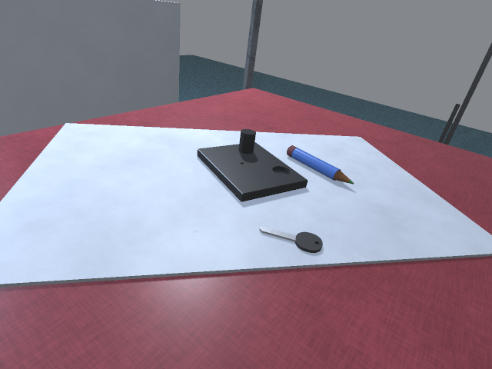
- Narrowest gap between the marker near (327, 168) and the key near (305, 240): 11.0 centimeters
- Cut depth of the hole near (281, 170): 0.5 centimeters
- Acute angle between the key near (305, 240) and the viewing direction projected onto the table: 87 deg
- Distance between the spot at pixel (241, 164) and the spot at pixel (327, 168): 10.1 centimeters
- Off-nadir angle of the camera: 60 deg
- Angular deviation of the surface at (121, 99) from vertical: 0 deg
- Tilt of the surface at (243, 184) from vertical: 90 deg
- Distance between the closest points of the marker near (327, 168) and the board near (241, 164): 2.7 centimeters
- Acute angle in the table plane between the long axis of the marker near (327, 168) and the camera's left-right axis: 50 deg
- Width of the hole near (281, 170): 2.1 centimeters
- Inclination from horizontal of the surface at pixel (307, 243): 0 deg
